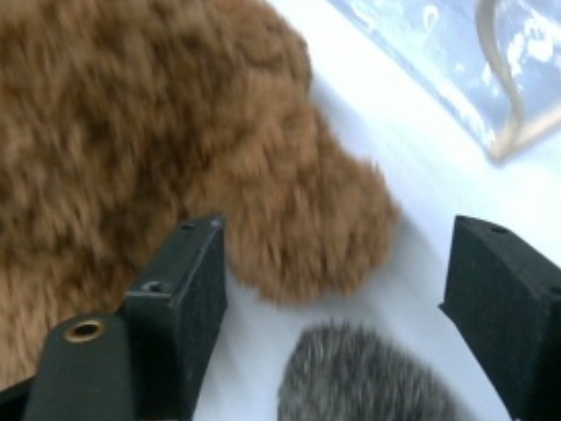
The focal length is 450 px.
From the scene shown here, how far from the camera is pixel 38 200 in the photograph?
0.149m

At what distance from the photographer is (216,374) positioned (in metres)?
0.216

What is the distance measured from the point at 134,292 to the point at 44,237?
10.1 cm

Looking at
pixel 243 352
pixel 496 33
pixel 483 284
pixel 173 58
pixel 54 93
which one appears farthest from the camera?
pixel 496 33

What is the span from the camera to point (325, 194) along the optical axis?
0.186 meters

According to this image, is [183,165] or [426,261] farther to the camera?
[426,261]

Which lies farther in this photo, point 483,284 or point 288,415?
point 288,415

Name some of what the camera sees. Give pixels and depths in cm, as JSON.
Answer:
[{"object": "mitten", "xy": [372, 403], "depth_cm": 16.0}, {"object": "bear", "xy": [95, 142], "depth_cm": 15.4}]

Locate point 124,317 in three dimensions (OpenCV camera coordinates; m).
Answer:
(-0.025, 0.017, 0.072)

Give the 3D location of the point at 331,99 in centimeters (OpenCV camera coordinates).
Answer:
(3.3, -7.1, 28.8)

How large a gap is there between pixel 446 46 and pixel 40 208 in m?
0.259

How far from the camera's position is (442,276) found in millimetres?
215

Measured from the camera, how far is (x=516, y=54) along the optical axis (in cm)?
27.5

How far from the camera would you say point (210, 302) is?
0.296 ft

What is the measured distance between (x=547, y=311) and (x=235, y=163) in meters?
0.133

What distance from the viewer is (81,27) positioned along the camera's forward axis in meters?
0.147

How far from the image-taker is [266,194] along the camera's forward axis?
0.181 m
